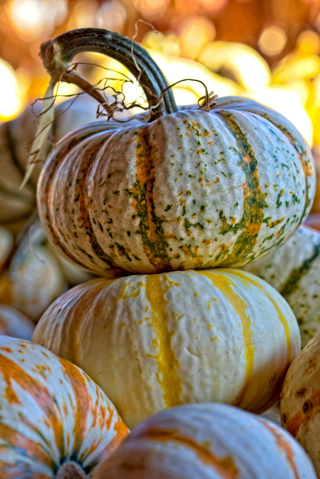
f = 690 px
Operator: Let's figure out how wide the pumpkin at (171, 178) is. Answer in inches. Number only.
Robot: 4.9
